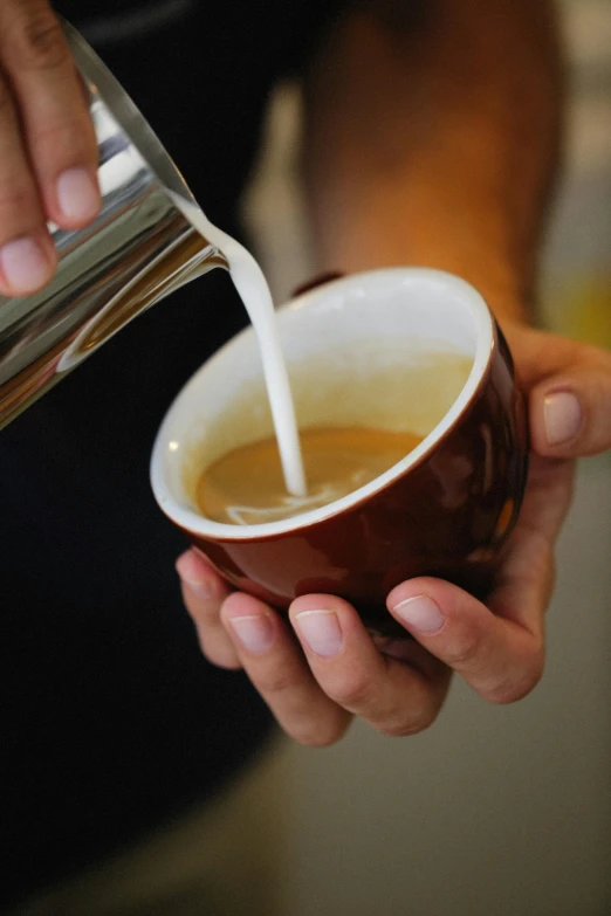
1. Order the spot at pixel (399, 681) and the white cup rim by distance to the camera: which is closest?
white cup rim
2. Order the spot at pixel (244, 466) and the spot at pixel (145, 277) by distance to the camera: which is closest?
spot at pixel (145, 277)
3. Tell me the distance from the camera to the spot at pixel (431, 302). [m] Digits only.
0.363
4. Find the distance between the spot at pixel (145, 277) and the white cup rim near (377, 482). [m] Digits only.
0.069
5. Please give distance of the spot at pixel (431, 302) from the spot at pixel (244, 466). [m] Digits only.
0.071
